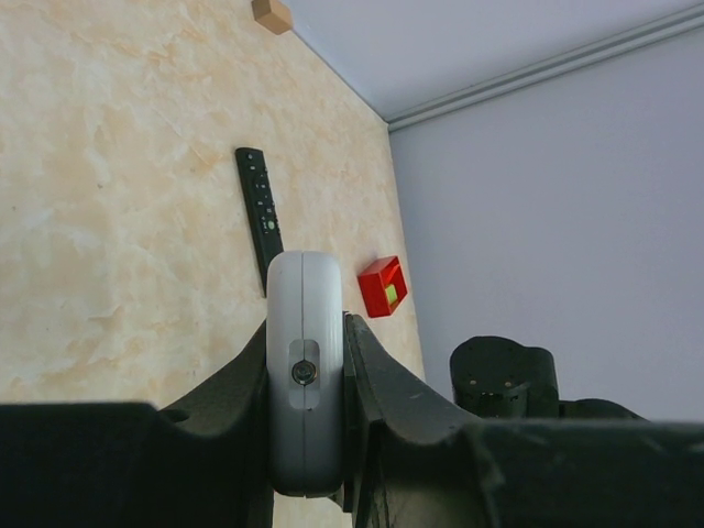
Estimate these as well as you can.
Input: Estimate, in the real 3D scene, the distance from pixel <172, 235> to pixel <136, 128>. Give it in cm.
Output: around 8.7 centimetres
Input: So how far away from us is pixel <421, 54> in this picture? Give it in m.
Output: around 0.792 metres
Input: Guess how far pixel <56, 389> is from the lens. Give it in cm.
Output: around 26.2 centimetres
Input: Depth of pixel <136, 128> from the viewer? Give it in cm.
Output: around 35.5 centimetres
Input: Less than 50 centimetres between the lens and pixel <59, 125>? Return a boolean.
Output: true
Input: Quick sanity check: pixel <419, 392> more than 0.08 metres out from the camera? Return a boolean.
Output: true
